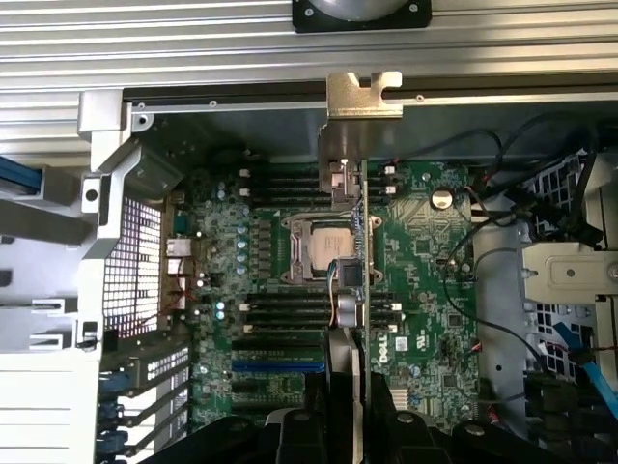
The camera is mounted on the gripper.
(1) Report the depth value at the motherboard at (426, 241).
Solution: 38.5cm.
(2) Which object, point (491, 15) or point (102, 415), has more distance to the camera?
Solution: Point (491, 15).
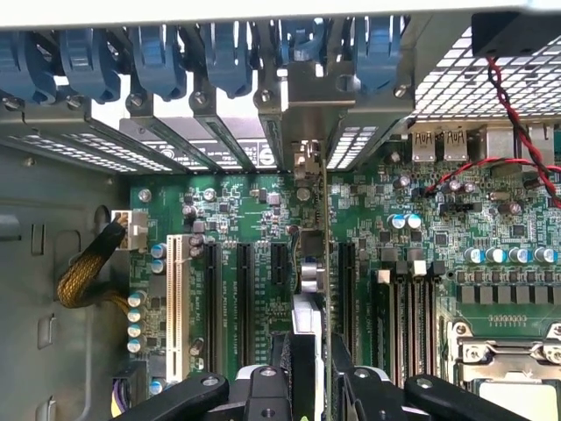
(3) Report the depth value at the green motherboard at (236, 211).
Solution: 21.6cm.
(4) Which object, point (294, 253) or point (82, 107), has more distance to the camera?
Solution: Point (294, 253).
